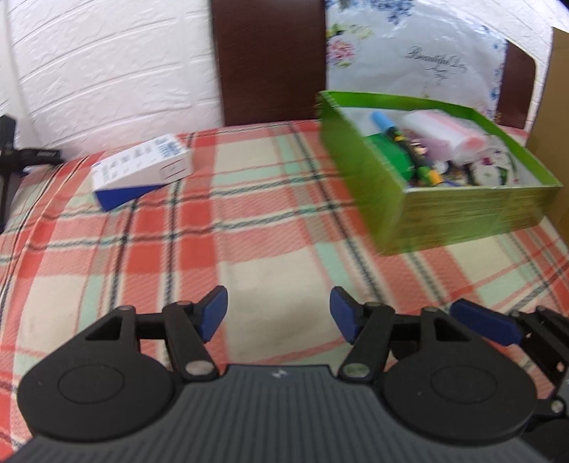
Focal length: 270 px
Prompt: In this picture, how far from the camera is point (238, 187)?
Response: approximately 267 mm

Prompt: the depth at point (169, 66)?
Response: approximately 325 mm

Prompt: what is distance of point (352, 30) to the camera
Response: approximately 310 mm

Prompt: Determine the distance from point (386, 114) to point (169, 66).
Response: approximately 327 mm

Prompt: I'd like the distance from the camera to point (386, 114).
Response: approximately 318 mm

